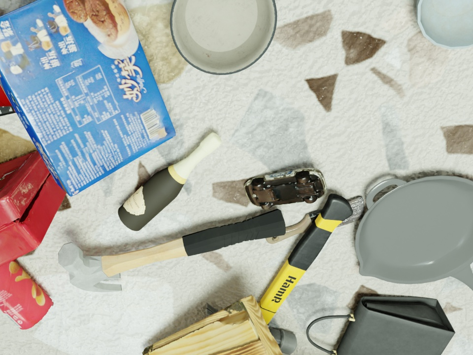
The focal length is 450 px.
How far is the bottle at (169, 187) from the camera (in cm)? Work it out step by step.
Opposite edges: (122, 223), (219, 136)
Real span ≈ 18.2 cm
Apparent span = √((219 − 122)² + (223 − 136)²) = 130 px
Distance = focal length × real span / apparent span = 450 × 18.2 / 130 = 63.0 cm
